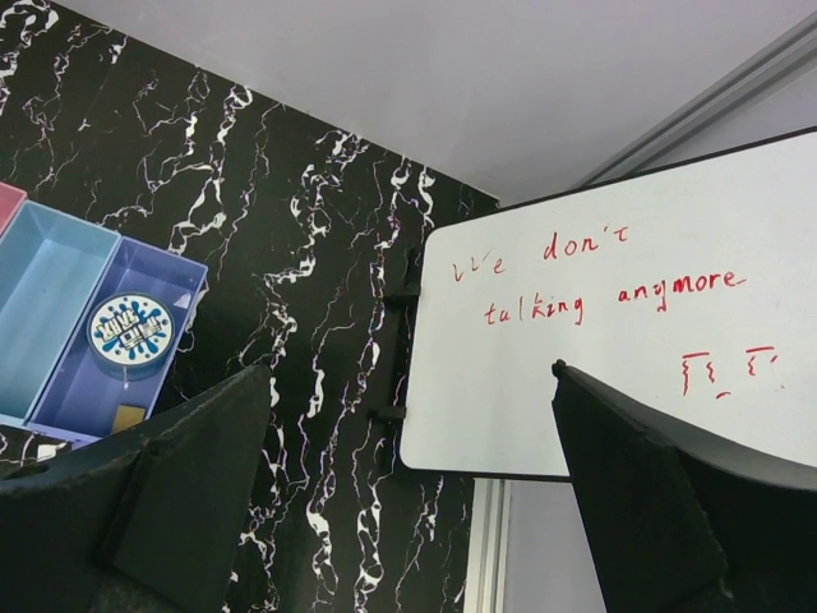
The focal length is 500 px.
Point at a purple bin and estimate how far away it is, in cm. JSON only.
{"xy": [83, 396], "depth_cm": 43.4}
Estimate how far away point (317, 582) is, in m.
0.479
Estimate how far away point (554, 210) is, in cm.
53.7
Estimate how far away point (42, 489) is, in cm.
6.2
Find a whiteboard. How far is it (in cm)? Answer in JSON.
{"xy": [712, 348], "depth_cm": 39.6}
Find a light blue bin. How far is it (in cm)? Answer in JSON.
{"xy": [55, 254], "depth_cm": 45.9}
